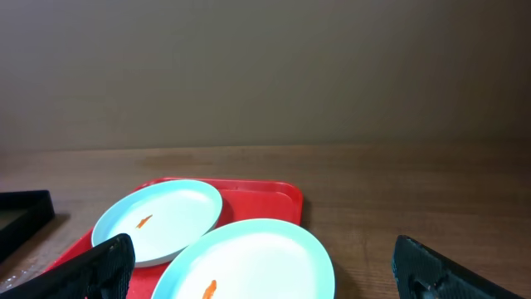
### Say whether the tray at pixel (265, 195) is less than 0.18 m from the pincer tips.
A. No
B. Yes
A. No

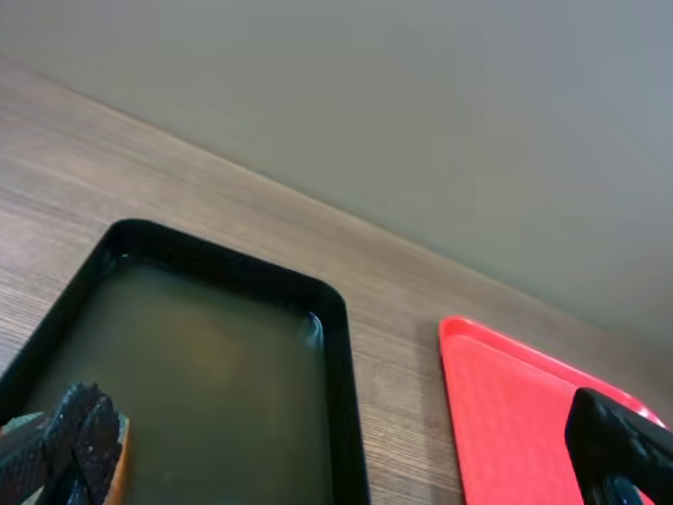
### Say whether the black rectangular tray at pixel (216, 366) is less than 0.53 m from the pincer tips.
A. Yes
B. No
A. Yes

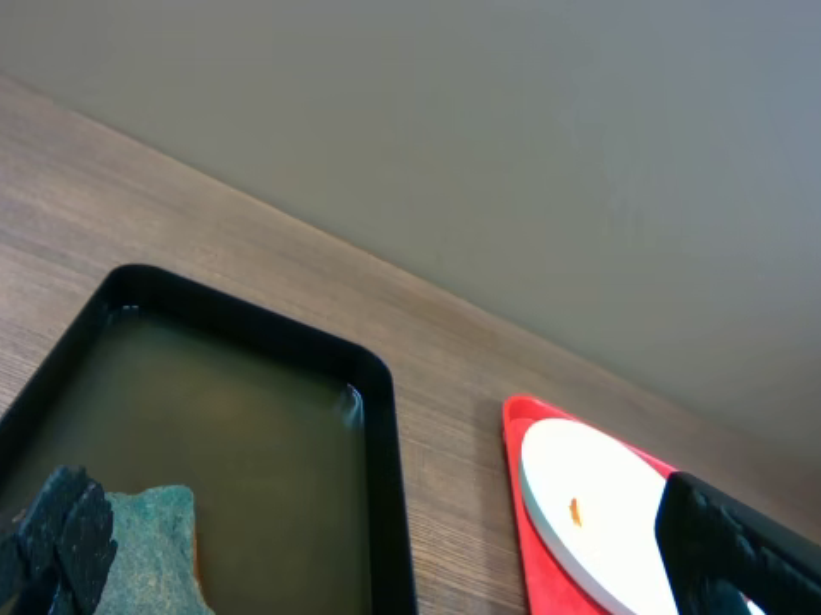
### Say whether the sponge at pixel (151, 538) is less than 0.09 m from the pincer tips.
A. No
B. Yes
A. No

